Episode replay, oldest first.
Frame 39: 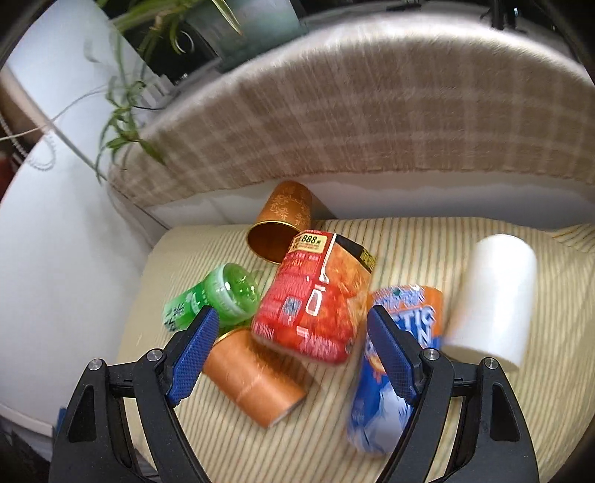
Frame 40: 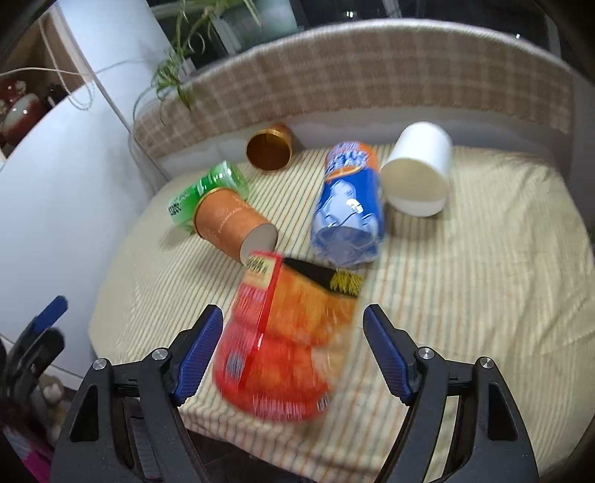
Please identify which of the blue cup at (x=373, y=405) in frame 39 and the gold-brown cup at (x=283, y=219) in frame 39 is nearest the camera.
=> the blue cup
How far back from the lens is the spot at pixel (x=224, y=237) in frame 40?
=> roughly 223 millimeters
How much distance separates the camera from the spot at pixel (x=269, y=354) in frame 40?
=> roughly 106 millimeters
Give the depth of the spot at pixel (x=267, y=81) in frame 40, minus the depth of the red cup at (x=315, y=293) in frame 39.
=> 132 millimeters
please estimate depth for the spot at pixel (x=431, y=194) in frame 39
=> roughly 210 millimeters
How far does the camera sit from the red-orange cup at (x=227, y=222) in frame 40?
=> roughly 223 millimeters
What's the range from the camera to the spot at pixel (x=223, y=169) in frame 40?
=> roughly 288 millimeters
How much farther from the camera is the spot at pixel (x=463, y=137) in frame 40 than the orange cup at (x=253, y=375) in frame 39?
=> 88 millimeters
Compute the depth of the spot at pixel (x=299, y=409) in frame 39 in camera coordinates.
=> roughly 179 millimeters
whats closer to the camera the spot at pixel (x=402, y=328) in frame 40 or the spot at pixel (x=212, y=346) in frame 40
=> the spot at pixel (x=212, y=346) in frame 40
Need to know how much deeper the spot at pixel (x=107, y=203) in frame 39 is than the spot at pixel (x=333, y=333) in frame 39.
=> roughly 231 millimeters
